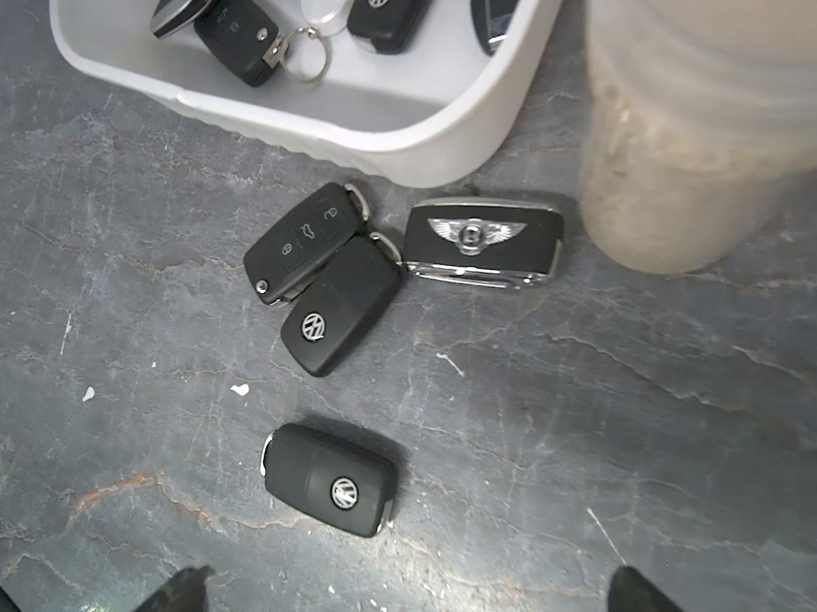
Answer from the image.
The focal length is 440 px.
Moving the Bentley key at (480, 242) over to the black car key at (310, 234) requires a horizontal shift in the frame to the left.
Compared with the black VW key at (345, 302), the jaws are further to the right in the image.
